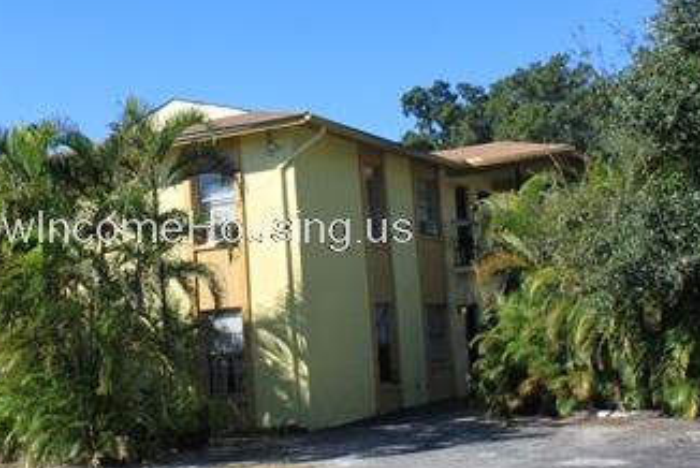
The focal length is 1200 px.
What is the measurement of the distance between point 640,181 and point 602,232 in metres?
1.11

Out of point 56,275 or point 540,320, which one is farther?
point 540,320

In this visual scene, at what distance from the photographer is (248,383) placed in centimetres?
2322

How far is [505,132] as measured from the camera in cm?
6404

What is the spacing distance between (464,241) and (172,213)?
1121 centimetres

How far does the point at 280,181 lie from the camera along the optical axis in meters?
22.9

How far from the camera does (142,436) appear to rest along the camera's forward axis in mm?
18771

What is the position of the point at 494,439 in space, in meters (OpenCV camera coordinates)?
(2.33, 3.32, 19.92)

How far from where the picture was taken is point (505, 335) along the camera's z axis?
2345cm

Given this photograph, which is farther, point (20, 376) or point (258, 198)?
point (258, 198)

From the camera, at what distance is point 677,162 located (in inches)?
751

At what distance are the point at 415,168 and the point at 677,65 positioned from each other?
10.6 metres

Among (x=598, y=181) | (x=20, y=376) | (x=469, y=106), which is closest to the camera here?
(x=20, y=376)

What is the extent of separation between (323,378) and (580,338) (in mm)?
4899

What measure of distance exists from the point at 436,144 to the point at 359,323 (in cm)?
4508

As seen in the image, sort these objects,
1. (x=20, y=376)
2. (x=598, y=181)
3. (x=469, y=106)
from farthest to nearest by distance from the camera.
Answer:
(x=469, y=106)
(x=598, y=181)
(x=20, y=376)

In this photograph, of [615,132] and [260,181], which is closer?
[615,132]

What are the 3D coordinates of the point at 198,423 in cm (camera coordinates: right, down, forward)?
(-257, 323, 2039)

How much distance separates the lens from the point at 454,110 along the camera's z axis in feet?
245

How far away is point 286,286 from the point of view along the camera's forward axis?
22.9 m

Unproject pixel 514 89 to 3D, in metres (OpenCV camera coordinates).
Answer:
(9.51, -8.45, 70.99)

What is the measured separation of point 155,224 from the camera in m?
19.6

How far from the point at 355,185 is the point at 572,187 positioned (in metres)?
4.68
